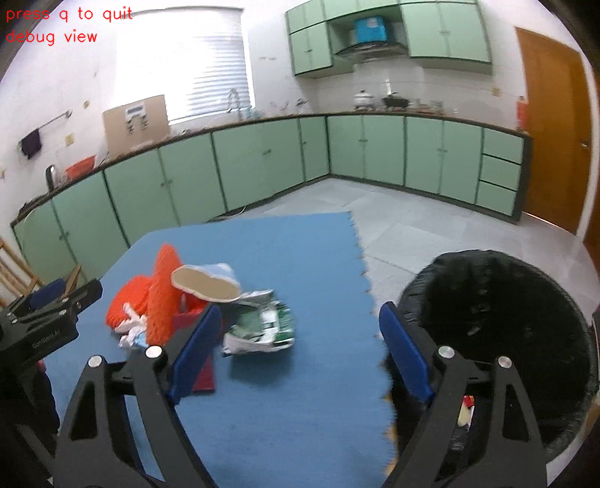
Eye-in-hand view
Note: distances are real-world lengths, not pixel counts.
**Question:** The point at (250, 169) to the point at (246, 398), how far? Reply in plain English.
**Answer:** Roughly 1.84 m.

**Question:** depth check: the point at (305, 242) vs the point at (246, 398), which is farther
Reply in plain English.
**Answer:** The more distant is the point at (305, 242).

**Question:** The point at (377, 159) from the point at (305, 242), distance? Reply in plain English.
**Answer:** Somewhere around 1.95 m.

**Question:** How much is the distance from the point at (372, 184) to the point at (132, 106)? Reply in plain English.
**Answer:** The distance is about 2.27 m.

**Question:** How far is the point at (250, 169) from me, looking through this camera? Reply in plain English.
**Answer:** About 1.81 m from the camera.

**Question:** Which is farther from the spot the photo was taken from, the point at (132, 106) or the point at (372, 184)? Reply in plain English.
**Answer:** The more distant is the point at (372, 184).

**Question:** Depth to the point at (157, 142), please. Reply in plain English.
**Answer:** Approximately 1.25 m.

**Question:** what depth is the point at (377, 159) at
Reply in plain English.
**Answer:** 2.02 m from the camera.

